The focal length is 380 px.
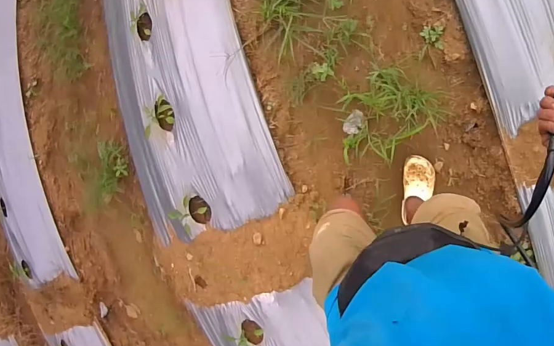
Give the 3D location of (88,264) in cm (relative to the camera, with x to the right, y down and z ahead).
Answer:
(-101.0, 46.7, 174.9)

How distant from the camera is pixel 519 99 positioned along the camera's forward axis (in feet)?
3.277

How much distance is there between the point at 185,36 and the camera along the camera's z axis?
4.125 feet

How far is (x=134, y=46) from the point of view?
133.1cm

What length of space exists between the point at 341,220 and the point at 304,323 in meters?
0.639

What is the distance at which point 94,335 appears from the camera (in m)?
1.747

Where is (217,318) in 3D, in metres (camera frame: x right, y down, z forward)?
(-0.260, 0.552, 1.386)

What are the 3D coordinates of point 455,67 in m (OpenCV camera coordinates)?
(0.596, -0.363, 1.146)

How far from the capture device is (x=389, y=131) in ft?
4.121

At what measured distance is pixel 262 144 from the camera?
1.296m

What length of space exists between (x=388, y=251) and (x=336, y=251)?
6.02 inches

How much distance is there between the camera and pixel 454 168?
1.236m

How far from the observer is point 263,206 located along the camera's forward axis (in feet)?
4.308

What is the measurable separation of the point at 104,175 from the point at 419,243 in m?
1.447

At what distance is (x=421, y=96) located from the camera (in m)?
1.184
